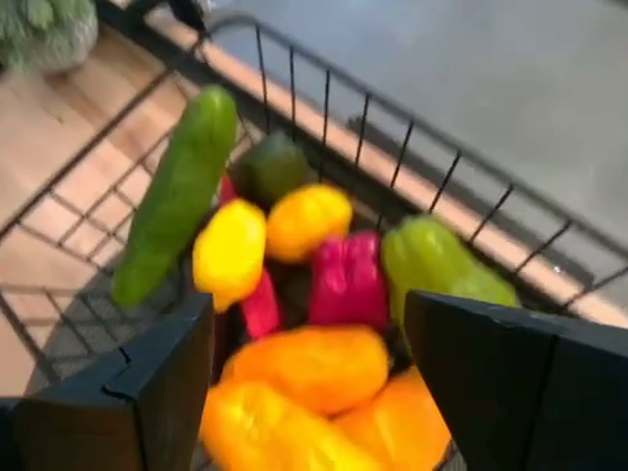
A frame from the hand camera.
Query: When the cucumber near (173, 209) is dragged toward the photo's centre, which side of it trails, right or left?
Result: Left.
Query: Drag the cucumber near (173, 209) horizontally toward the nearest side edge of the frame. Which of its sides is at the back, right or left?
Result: Right.
